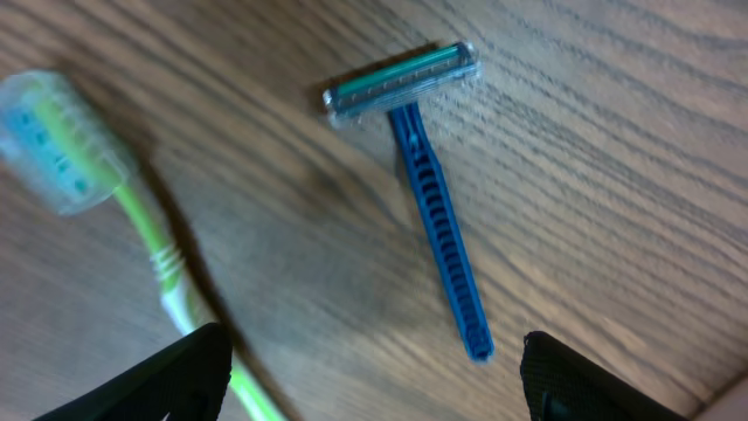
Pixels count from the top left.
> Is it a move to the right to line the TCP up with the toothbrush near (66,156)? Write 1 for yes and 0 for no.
0
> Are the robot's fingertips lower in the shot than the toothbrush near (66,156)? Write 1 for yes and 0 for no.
1
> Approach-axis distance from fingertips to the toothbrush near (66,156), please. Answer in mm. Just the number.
29
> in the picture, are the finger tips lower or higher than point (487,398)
higher
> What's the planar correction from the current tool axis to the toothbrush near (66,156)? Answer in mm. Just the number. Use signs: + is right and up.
(-85, 40)
